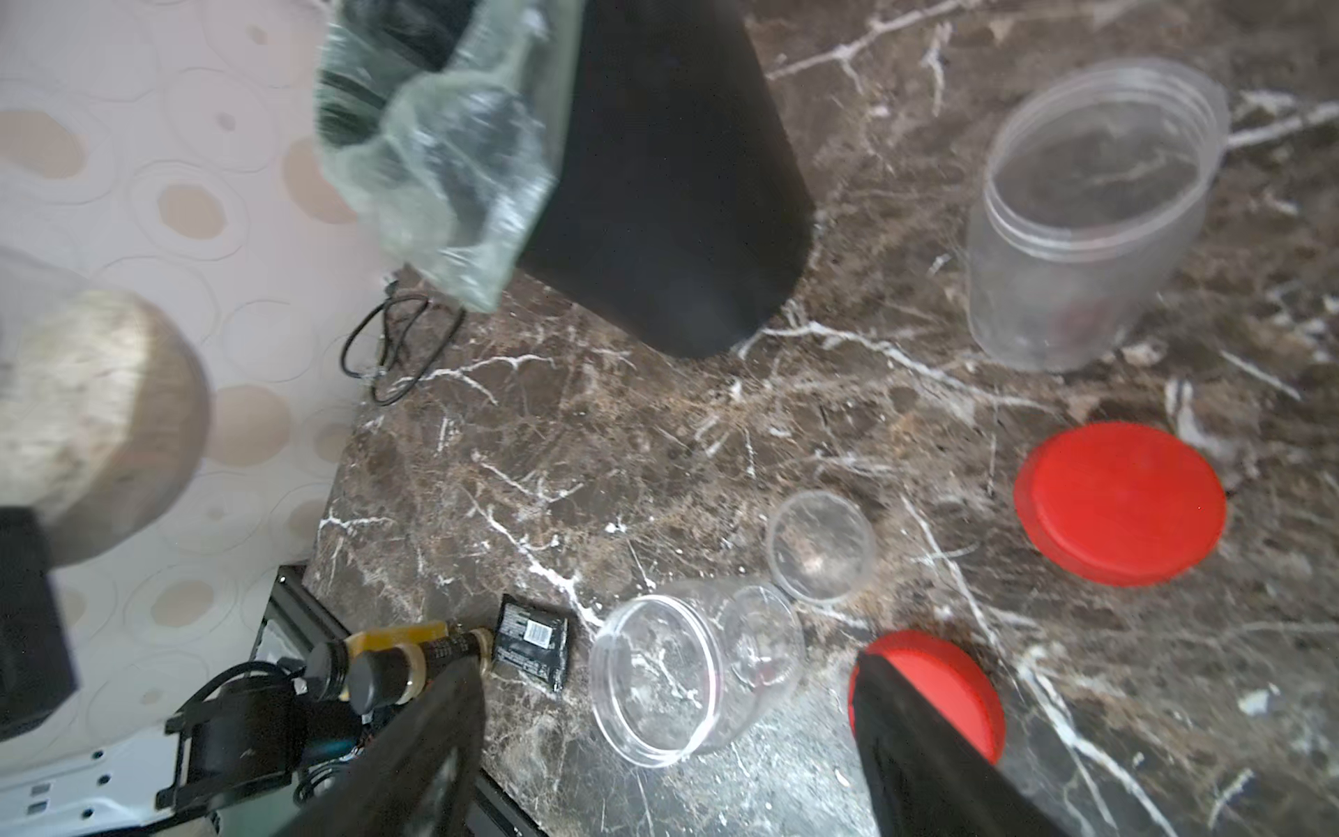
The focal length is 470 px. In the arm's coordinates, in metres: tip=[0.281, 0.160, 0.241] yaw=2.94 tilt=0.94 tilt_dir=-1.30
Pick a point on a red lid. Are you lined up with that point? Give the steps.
Red lid: at (1118, 495)
Spot straight below the gripper: (869, 626)
Error right in the image ≈ 0.117 m
Error up in the image ≈ 0.057 m
Image right, in the arm's axes = (cos(yaw), sin(yaw)) = (cos(2.94), sin(2.94)) = (-0.980, 0.200)
Image up, in the arm's axes = (-sin(yaw), cos(yaw)) = (-0.200, -0.980)
Move = error right * image right + error up * image up = 0.117 * (-0.980, 0.200) + 0.057 * (-0.200, -0.980) = (-0.126, -0.032) m
New position = tip + move = (0.281, 0.160) + (-0.126, -0.032) = (0.155, 0.128) m
Distance to move = sqrt((-0.126)^2 + (-0.032)^2) = 0.130 m
Lined up (within 0.02 m)? 0.130 >= 0.02, so no
